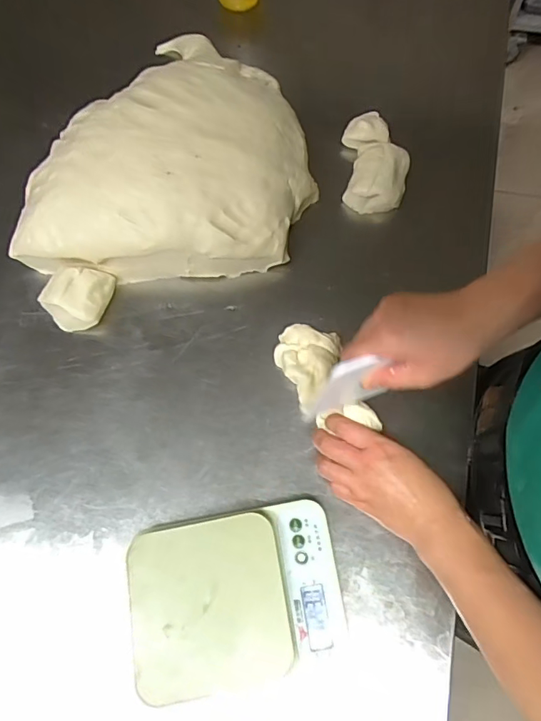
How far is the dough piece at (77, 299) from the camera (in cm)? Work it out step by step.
Endpoints: (37, 298), (112, 297)
Real span ≈ 8.9 cm
Apparent span = sqrt((112 - 37)^2 + (298 - 297)^2) = 75 px
Focal length ≈ 470 px
Depth = focal length * real span / apparent span = 470 * 8.9 / 75 = 55.8 cm
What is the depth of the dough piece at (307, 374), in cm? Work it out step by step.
Endpoints: (339, 337), (299, 408)
Real span ≈ 8.9 cm
Apparent span = sqrt((339 - 299)^2 + (408 - 337)^2) = 81 px
Depth = focal length * real span / apparent span = 470 * 8.9 / 81 = 51.6 cm
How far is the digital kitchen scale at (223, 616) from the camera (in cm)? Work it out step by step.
Endpoints: (130, 625), (339, 584)
Real span ≈ 19.9 cm
Apparent span = sqrt((339 - 130)^2 + (625 - 584)^2) = 213 px
Depth = focal length * real span / apparent span = 470 * 19.9 / 213 = 43.9 cm
